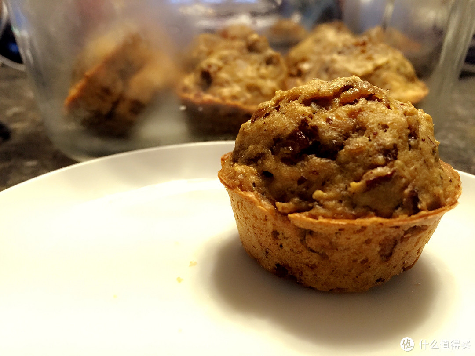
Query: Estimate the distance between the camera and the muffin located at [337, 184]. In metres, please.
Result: 0.153
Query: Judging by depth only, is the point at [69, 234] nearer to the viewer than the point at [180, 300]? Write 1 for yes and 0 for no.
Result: 0
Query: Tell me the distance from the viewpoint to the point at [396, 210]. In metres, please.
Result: 0.149
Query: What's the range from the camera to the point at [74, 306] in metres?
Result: 0.160
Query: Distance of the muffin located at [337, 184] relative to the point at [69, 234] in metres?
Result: 0.097
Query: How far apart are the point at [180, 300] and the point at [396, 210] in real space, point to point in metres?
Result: 0.068
